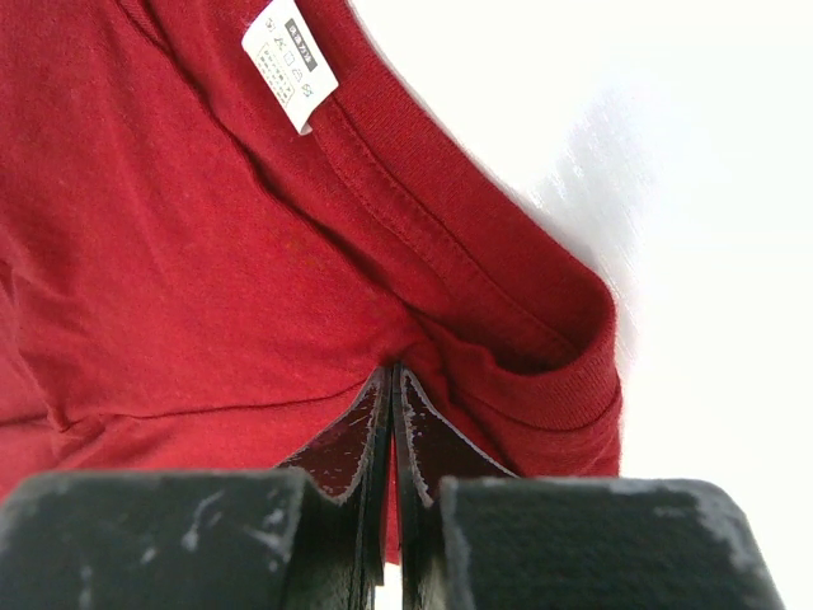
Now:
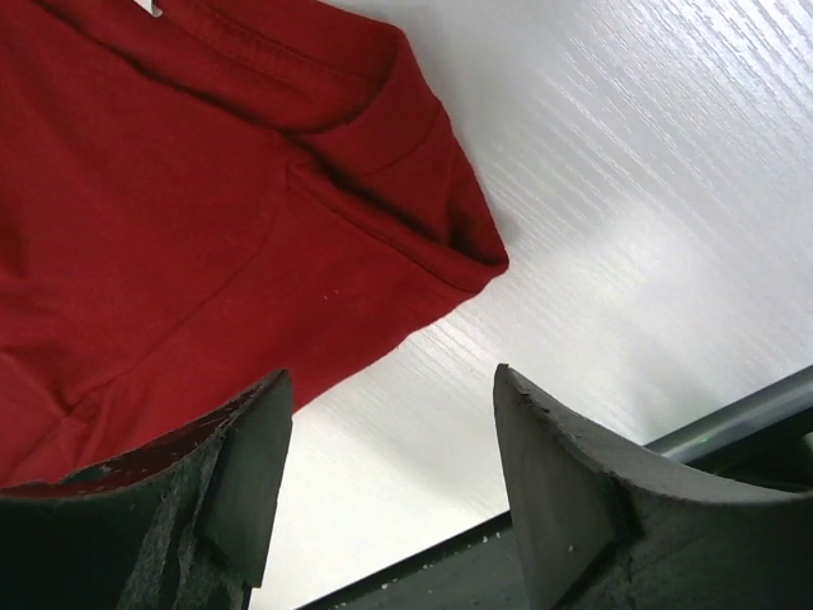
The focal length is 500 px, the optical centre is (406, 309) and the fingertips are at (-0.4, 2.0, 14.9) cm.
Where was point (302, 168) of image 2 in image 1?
[424, 360]
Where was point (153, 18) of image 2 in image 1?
[297, 135]
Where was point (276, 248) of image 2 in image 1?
[347, 404]
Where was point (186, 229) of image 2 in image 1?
[251, 338]
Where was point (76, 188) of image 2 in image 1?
[146, 246]
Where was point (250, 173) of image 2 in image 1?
[350, 326]
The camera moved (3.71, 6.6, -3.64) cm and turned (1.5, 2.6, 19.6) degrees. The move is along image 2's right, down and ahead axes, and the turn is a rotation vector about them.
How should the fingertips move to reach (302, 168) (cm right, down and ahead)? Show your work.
Match in image 1: (424, 360)
Lens distortion: small
With the camera's turn undone = (424, 360) rotated by (-1.5, -2.6, -19.6) degrees = (420, 368)
Disparity in y = 368 - 168 = 200 px
Pixels from centre = 368 - 309 = 59 px
Depth = (focal length * move down - pixels from centre * move ahead) / disparity = (500 * 6.6 - 59 * (-3.64)) / 200 = (3300 - (-214.76)) / 200 = 3514.76 / 200 = 17.6 cm
Right of the camera = (x - centre x) * depth / focal length = (302 - 406) * 17.6 / 500 = -3.7 cm
Down from the camera = (y - centre y) * depth / focal length = (168 - 309) * 17.6 / 500 = -5.0 cm
From the fingertips = (right, down, depth) - fingertips = (-3.7, -5.0, 17.6) - (-0.4, 2.0, 14.9) = (-3.3, -7.0, 2.7) cm
Would the fingertips close on that exact spot? no
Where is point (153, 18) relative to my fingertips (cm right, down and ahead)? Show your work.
Match in image 1: (297, 135)
Lens distortion: small
With the camera's turn undone = (297, 135) rotated by (-1.5, -2.6, -19.6) degrees = (224, 198)
Disparity in y = 198 - 18 = 180 px
Pixels from centre = 198 - 309 = -111 px
Depth = (focal length * move down - pixels from centre * move ahead) / disparity = (500 * 6.6 - (-111) * (-3.64)) / 180 = (3300 - 404.04) / 180 = 2895.96 / 180 = 16.1 cm
Right of the camera ~ -8.3 cm
Down from the camera ~ -9.5 cm
From the fingertips = (right, down, depth) - fingertips = (-8.3, -9.5, 16.1) - (-0.4, 2.0, 14.9) = (-7.9, -11.5, 1.2) cm
Would the fingertips close on that exact spot? no
